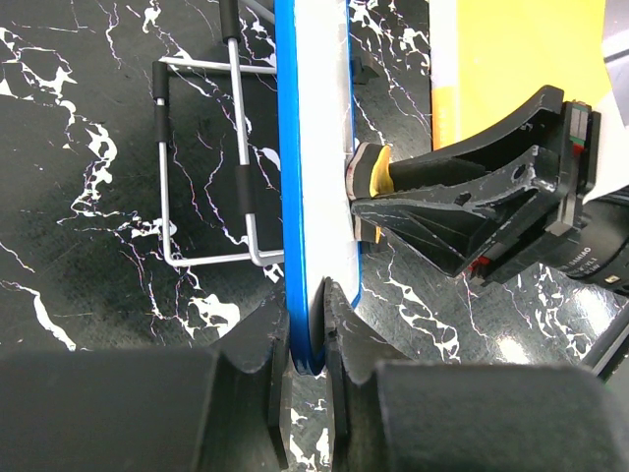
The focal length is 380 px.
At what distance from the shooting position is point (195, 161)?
0.29 metres

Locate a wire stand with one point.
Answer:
[206, 167]

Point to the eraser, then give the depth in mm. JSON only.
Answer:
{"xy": [371, 169], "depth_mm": 229}

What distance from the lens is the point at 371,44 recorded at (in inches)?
13.60

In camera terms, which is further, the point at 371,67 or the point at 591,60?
the point at 591,60

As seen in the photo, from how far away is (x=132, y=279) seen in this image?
0.27 metres

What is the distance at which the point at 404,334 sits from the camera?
344mm

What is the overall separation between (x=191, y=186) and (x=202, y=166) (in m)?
0.02

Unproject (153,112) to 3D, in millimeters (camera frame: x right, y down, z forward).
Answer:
(-121, -95, 283)

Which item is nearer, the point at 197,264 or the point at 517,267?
the point at 517,267

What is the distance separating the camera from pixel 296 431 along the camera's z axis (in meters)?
0.31

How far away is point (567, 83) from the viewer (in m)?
0.40

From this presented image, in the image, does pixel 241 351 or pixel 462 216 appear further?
pixel 462 216

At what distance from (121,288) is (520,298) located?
1.210 feet

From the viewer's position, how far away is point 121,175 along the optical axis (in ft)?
0.90

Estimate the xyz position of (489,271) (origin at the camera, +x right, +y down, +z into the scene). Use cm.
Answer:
(10.2, 1.9, 22.4)

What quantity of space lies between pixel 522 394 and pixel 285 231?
0.08 m

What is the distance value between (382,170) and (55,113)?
228 mm

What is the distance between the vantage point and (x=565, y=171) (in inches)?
6.40
